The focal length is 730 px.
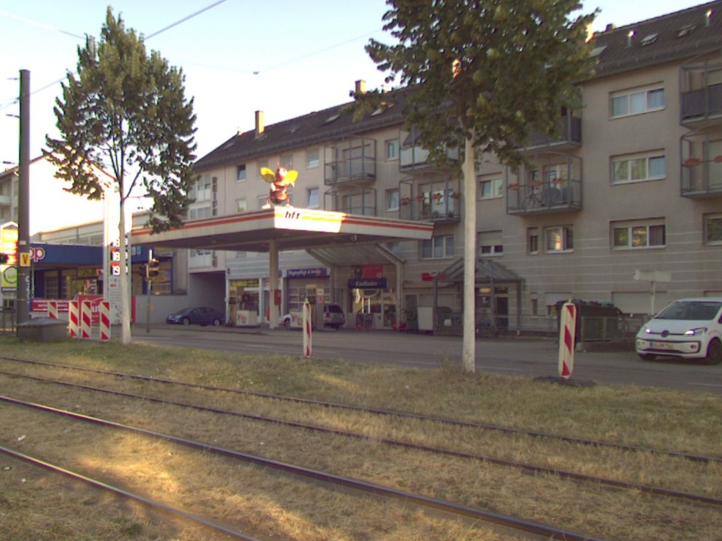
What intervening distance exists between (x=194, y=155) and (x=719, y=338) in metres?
12.6

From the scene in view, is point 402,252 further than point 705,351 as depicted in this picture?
Yes

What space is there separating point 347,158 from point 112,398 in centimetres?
3792

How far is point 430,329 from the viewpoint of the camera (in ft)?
129

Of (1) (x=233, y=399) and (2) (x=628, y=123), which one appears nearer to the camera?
(1) (x=233, y=399)

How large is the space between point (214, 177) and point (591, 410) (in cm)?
4919

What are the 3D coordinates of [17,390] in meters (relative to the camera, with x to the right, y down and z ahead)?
(-5.32, 1.82, 10.69)

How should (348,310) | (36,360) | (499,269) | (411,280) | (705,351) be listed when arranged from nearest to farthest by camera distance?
(36,360) < (705,351) < (499,269) < (411,280) < (348,310)

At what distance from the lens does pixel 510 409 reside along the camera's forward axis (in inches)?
367

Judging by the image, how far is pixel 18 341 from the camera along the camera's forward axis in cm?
2044

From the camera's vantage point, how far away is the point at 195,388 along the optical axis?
11.2 meters

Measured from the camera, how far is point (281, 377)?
40.4ft

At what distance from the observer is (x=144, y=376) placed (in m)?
12.9

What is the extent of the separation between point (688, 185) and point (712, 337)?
18043 mm

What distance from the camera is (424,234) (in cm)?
3863

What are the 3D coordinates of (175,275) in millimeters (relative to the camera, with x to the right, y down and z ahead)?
(-14831, 357, 57003)

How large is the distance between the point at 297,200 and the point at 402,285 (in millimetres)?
10407

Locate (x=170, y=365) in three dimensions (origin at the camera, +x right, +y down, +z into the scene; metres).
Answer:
(-3.81, 1.85, 14.28)

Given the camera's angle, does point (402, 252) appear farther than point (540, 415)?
Yes

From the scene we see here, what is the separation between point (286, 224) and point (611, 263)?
49.9ft

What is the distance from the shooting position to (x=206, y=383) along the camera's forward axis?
472 inches

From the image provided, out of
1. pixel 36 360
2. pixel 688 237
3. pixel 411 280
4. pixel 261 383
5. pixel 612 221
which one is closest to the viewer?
pixel 261 383

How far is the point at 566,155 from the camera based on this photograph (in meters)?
36.3
